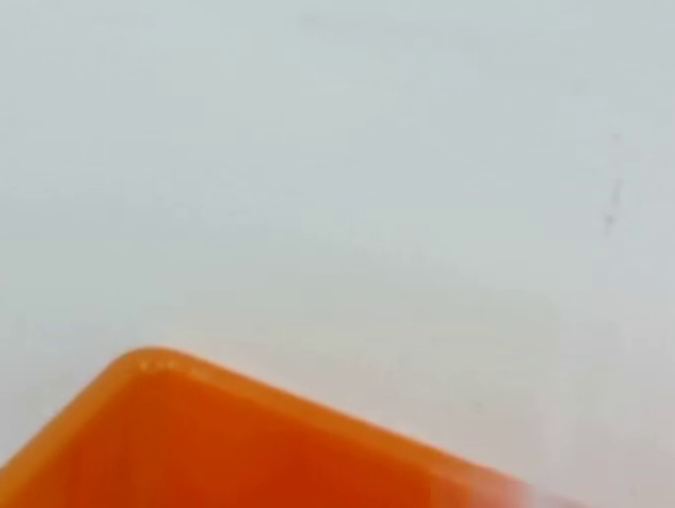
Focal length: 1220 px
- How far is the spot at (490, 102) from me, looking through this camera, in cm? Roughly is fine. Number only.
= 19
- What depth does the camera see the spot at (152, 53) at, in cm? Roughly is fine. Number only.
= 21
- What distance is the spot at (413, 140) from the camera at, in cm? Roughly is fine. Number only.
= 20
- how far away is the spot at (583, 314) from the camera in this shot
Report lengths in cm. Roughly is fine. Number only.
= 20
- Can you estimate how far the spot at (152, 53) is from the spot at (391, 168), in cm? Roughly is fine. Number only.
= 5
